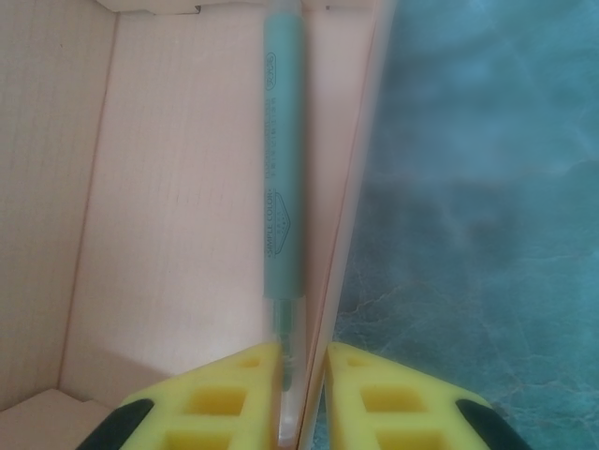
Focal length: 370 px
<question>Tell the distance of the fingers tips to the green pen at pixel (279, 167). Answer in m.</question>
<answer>0.051 m away.</answer>
